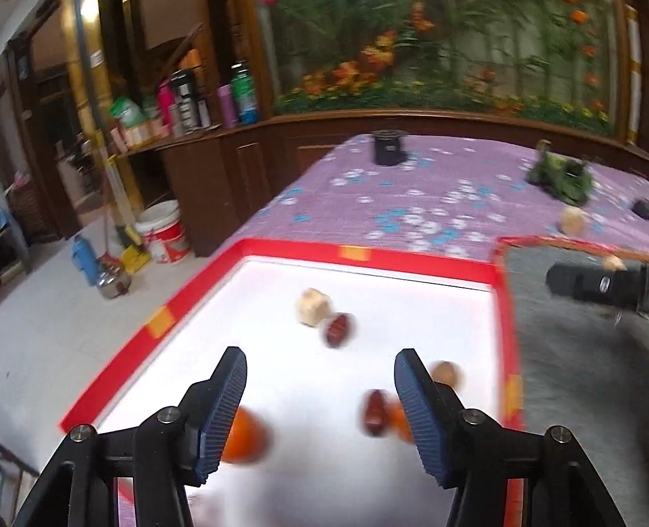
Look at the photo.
Let me know the depth of the surface at x=425, y=164. I need it in cm. 56.3
Between the surface at x=156, y=33 and the surface at x=346, y=114, how far is it? I need it in cm. 164.9
is the surface at x=158, y=274 behind the surface at x=453, y=464 depth-wise yes
Out of the surface at x=86, y=436 and the surface at x=405, y=510, which is closer in? surface at x=86, y=436
is the surface at x=346, y=114 nearer to camera compared to the surface at x=156, y=33 yes
